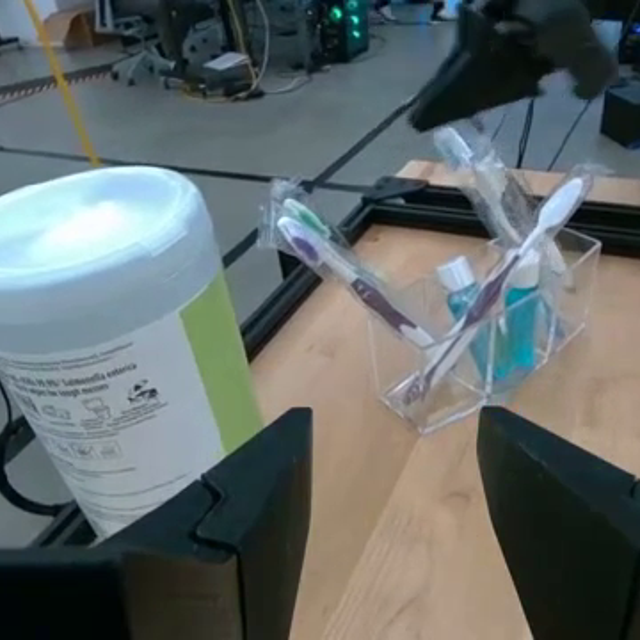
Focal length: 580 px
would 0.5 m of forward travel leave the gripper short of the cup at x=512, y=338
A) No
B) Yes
A) No

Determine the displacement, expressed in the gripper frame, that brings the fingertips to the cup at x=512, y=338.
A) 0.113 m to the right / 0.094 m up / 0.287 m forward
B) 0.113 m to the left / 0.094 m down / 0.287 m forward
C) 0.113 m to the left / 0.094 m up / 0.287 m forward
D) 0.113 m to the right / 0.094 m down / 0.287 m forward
D) 0.113 m to the right / 0.094 m down / 0.287 m forward

